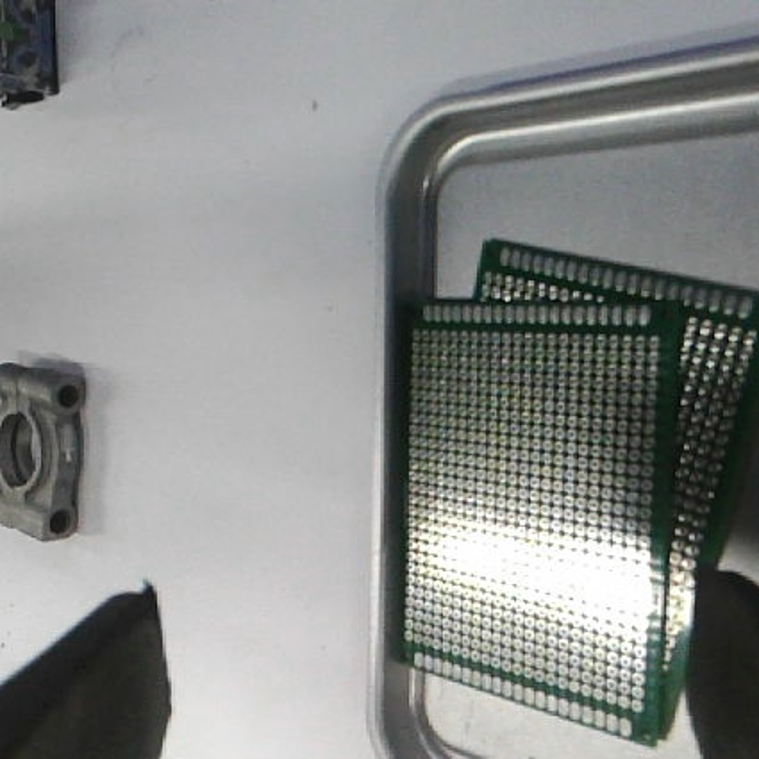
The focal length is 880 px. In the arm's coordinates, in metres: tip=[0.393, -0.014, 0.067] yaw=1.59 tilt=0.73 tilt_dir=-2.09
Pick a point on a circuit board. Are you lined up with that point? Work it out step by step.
Circuit board: pixel (550, 509)
Spot straight below the gripper: (624, 575)
Gap right in the picture: about -0.015 m
Gap up in the picture: about 0.011 m
Picture right, in the arm's axes = (cos(yaw), sin(yaw)) = (cos(1.59), sin(1.59)) = (-0.019, 1.000)
Picture up, in the arm's axes = (-sin(yaw), cos(yaw)) = (-1.000, -0.019)
Move = gap right * picture right + gap up * picture up = -0.015 * (-0.019, 1.000) + 0.011 * (-1.000, -0.019) = (-0.011, -0.015) m
Goal = tip + move = (0.393, -0.014) + (-0.011, -0.015) = (0.382, -0.029) m
Length of the move = sqrt((-0.011)^2 + (-0.015)^2) = 0.019 m
Lined up (within 0.02 m)? 0.019 < 0.02, so yes
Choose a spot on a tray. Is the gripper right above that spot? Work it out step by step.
Tray: pixel (593, 97)
Spot straight below the gripper: (624, 575)
Gap right in the picture: about -0.001 m
Gap up in the picture: about 0.087 m
Picture right, in the arm's axes = (cos(yaw), sin(yaw)) = (cos(1.59), sin(1.59)) = (-0.019, 1.000)
Picture up, in the arm's axes = (-sin(yaw), cos(yaw)) = (-1.000, -0.019)
Move = gap right * picture right + gap up * picture up = -0.001 * (-0.019, 1.000) + 0.087 * (-1.000, -0.019) = (-0.087, -0.003) m
Goal = tip + move = (0.393, -0.014) + (-0.087, -0.003) = (0.306, -0.017) m
Length of the move = sqrt((-0.087)^2 + (-0.003)^2) = 0.087 m
Lined up (within 0.02 m)? 0.087 >= 0.02, so no
